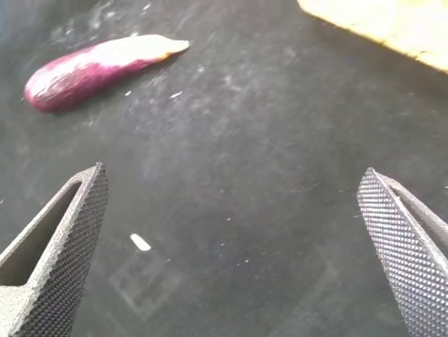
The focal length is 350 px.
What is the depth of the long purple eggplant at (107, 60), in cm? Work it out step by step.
True size ≈ 15.1 cm
Edge pixels: (28, 101), (159, 35)
Apparent size = √((159 - 28)² + (101 - 35)²) = 147 px
Distance = focal length · true size / apparent size = 350 · 15.1 / 147 = 36.0 cm
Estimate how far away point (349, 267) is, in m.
0.257
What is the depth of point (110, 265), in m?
0.309
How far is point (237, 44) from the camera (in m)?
0.344
